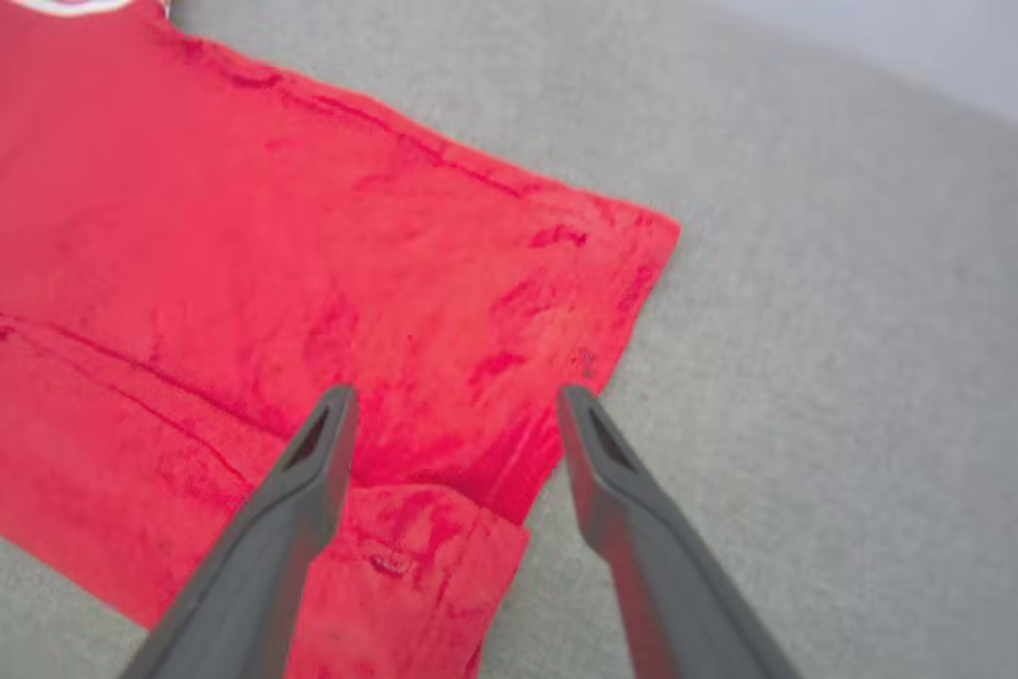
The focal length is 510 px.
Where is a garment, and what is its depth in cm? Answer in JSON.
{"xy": [200, 240], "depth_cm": 21.7}
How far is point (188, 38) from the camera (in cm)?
25.8
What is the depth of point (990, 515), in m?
0.186
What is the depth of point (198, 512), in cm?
18.5
